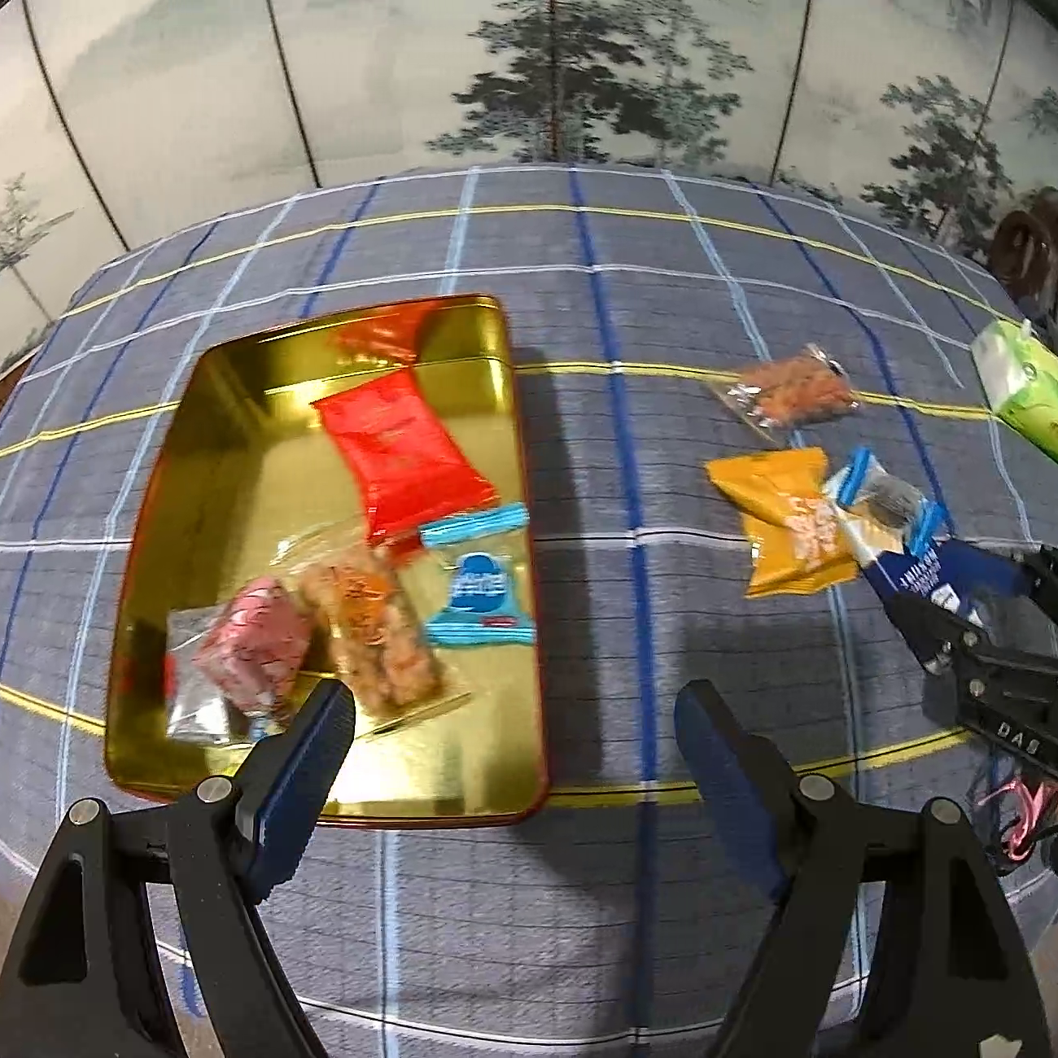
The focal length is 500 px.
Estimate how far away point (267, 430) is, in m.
0.262
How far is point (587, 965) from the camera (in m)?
0.143
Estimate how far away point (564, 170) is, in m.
0.408
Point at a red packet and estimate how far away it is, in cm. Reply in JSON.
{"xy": [415, 475], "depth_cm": 21.9}
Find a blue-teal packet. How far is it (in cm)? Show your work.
Pixel: (483, 615)
Edges: (473, 513), (480, 645)
Size in the image = √((480 - 473)² + (645 - 513)²) = 132 px
True size ≈ 5.3 cm
Distance from the camera = focal length · true size / size in the image = 500 · 5.3 / 132 = 20.1 cm
